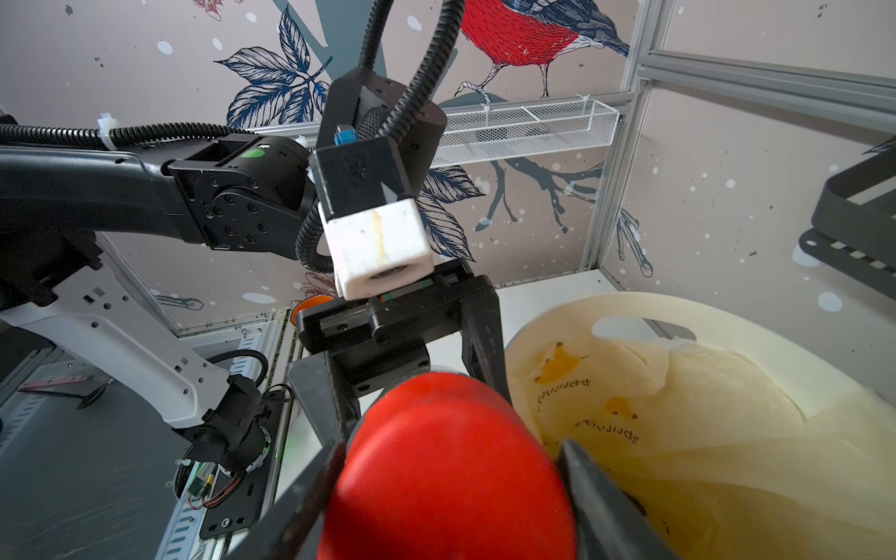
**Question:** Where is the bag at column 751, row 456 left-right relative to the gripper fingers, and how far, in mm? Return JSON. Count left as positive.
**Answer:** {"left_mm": -247}

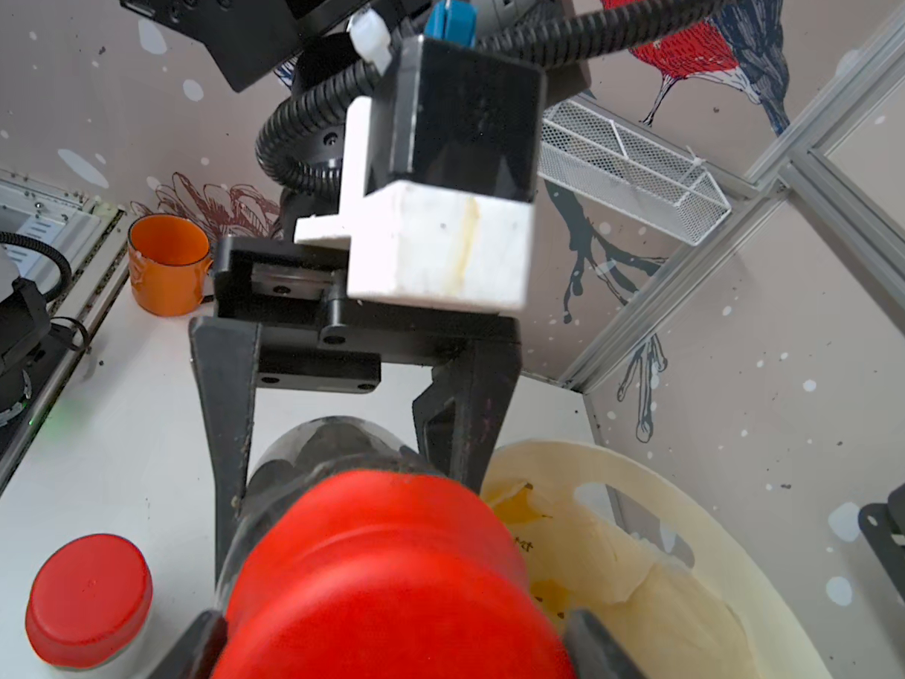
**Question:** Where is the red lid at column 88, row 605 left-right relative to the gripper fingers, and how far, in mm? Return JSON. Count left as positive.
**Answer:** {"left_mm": 189}

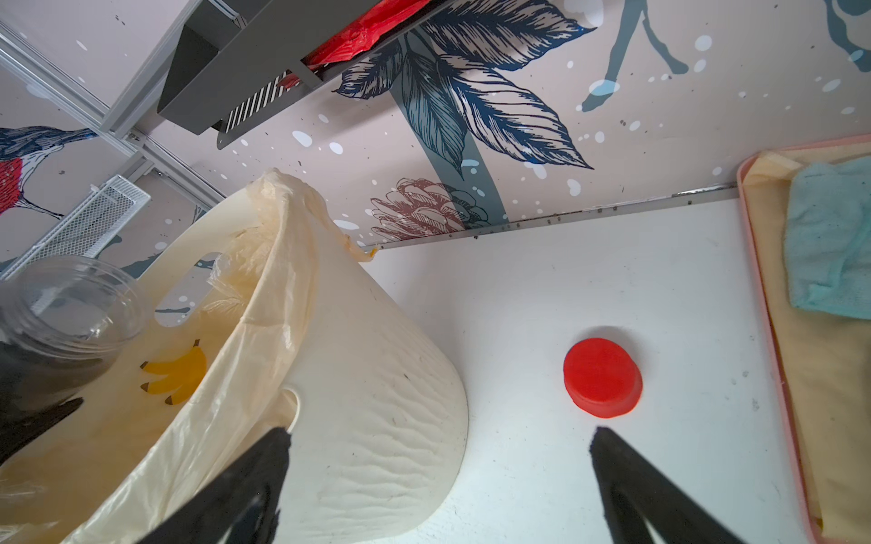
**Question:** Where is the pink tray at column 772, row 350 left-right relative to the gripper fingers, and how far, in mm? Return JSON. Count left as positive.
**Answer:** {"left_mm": -288}

